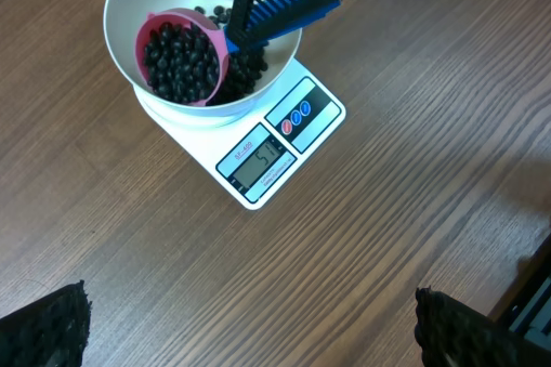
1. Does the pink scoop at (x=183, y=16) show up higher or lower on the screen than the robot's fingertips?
Higher.
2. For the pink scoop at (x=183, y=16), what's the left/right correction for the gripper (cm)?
Left 5.6 cm.
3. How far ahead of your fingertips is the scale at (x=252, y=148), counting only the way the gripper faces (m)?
0.267 m.
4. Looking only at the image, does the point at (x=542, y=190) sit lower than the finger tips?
No.
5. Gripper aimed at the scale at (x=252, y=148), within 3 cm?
No.
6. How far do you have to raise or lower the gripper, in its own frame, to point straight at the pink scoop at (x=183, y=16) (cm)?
Up 6.8 cm.
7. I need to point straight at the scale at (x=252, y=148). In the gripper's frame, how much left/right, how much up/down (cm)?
Left 0.7 cm, then down 5.7 cm.
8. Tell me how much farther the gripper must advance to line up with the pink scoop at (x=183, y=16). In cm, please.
21.2 cm.
